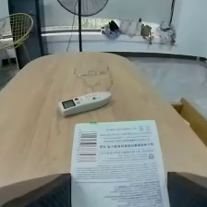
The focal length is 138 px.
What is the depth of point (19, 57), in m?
1.53
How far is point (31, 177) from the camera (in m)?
0.17
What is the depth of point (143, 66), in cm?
204.3
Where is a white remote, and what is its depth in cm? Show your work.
Position in the image: (84, 104)
Opposite edges: (59, 110), (111, 96)
Size in the image = √((111 − 59)² + (110 − 96)²) = 54 px
Real size ≈ 12.5 cm
Depth = focal length × real size / size in the image = 138 × 12.5 / 54 = 31.9 cm
